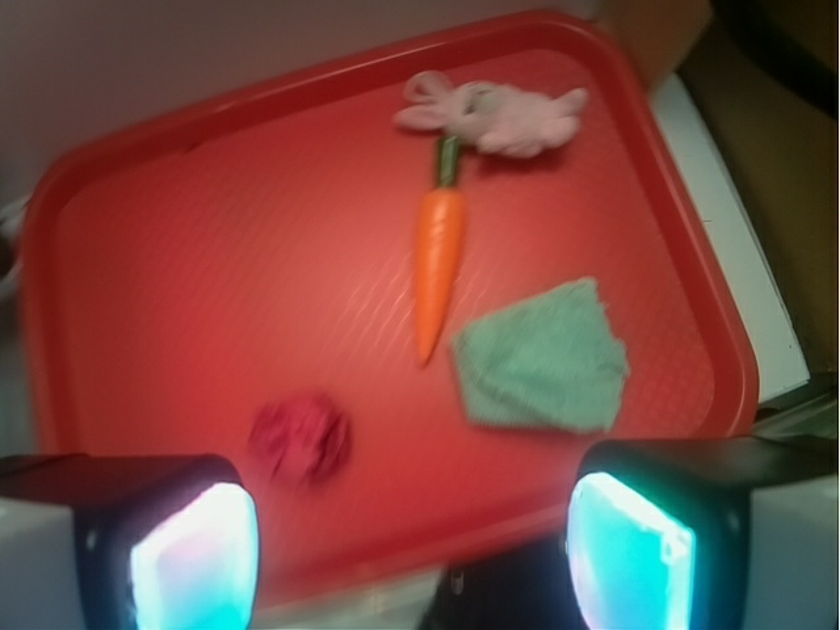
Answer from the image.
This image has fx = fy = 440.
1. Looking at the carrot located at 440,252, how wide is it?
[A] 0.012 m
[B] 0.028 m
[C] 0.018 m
[B]
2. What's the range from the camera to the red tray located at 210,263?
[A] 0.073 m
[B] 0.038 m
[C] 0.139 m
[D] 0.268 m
[D]
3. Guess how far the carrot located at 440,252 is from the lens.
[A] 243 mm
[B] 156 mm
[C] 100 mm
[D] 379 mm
[A]
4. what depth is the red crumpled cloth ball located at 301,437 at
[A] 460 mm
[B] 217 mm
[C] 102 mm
[B]
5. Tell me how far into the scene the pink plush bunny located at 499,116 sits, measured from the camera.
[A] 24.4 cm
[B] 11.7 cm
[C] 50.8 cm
[A]
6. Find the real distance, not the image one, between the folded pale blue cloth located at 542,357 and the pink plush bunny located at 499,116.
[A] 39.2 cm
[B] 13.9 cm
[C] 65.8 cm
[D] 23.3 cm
[B]
